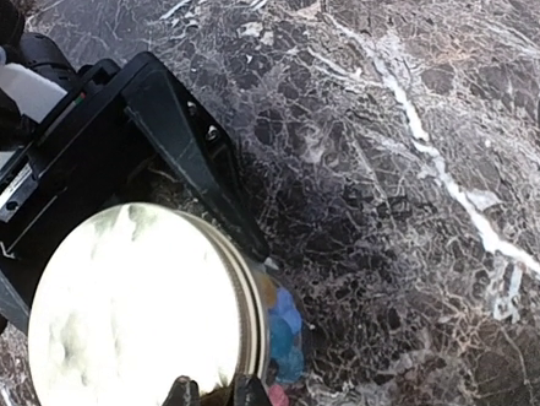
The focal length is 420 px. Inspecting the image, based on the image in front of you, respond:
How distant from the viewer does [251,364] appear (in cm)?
9.8

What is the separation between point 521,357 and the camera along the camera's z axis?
0.417 feet

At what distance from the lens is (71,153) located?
0.509 feet

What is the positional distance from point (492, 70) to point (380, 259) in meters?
0.10

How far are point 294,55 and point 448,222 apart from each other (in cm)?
11.5

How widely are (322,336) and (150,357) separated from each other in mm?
75

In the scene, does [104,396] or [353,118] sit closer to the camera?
[104,396]

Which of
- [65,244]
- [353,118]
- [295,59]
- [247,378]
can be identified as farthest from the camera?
[295,59]

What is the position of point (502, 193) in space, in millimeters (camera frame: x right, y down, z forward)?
(92, -3, 150)

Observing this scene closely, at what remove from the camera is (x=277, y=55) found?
0.703ft

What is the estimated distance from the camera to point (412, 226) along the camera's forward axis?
15.9 cm

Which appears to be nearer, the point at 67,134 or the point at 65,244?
the point at 65,244

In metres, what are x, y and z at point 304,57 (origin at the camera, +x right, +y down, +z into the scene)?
(0.019, -0.074, 0.207)

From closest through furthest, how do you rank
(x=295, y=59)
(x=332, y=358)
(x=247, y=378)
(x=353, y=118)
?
(x=247, y=378), (x=332, y=358), (x=353, y=118), (x=295, y=59)

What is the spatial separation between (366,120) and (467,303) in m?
0.09

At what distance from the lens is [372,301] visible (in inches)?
6.09

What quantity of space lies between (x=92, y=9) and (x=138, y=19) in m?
0.07

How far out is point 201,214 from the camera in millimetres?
195

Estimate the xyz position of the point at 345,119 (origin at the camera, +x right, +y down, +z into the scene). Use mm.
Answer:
(35, -37, 186)

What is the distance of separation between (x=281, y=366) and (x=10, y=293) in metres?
0.11

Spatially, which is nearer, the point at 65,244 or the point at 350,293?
the point at 65,244

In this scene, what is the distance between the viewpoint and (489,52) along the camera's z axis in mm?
170

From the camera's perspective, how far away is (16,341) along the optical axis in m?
0.21
